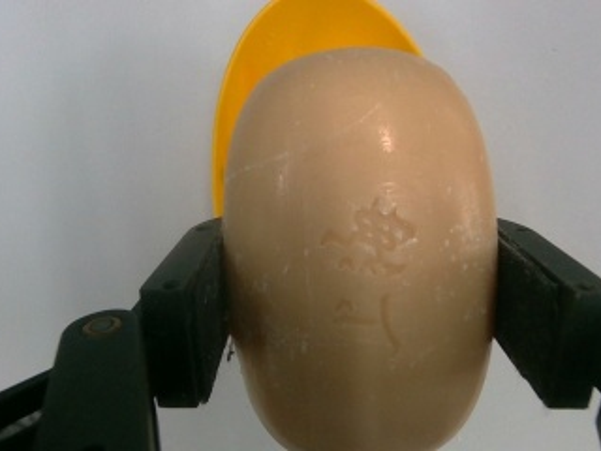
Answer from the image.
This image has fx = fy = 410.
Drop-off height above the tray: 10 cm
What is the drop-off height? The drop-off height is 10 cm.
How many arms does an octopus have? Eight arms
Say the depth of the yellow dish at (303,38). Use centimeters. Tell me briefly. About 16.8cm.
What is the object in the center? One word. Soap
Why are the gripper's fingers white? The gripper's fingers are black, not white.
I'd like the distance from the camera to the beige oval soap bar at (357,245). Use centimeters. Tell me briefly. I'd estimate 6.8cm.
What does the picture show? A black gripper holds a tan, rounded bar of soap above a white surface, with a yellow object partly hidden behind it.
